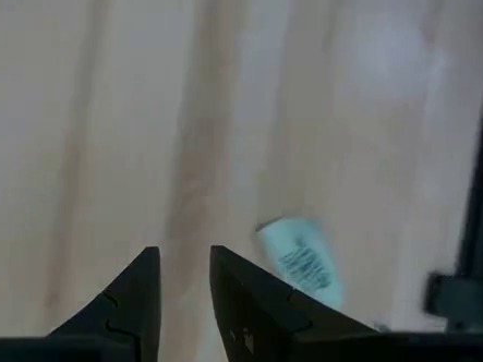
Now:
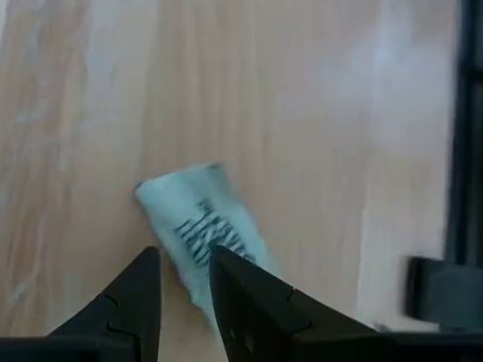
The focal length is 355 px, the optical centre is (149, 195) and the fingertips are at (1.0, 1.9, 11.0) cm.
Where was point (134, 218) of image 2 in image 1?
[254, 251]
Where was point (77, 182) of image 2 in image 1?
[215, 229]
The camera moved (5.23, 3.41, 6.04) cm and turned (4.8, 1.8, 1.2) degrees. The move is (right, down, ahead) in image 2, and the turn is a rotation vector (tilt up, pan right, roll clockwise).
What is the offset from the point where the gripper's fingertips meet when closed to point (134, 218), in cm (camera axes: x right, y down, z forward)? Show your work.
Same point in image 1: (254, 251)
Lens distortion: small
Corrected for the turn = (254, 251) rotated by (-4.8, -1.8, -1.2) degrees = (245, 279)
Shift in x = 245 − 134 = 111 px
Pixels from centre = 245 − 149 = 96 px
Depth = (focal length × move right − pixels from centre × move ahead) ÷ shift = (355 × 5.23 − 96 × 6.04) ÷ 111 = (1856.65 − 579.84) ÷ 111 = 1276.81 ÷ 111 = 11.5 cm
Right of the camera = (x − centre x) × depth ÷ focal length = (134 − 149) × 11.5 ÷ 355 = -0.5 cm
Down from the camera = (y − centre y) × depth ÷ focal length = (218 − 195) × 11.5 ÷ 355 = 0.7 cm
From the fingertips = (right, down, depth) − fingertips = (-0.5, 0.7, 11.5) − (1.0, 1.9, 11.0) = (-1.5, -1.2, 0.5) cm
Between the fingers? maybe
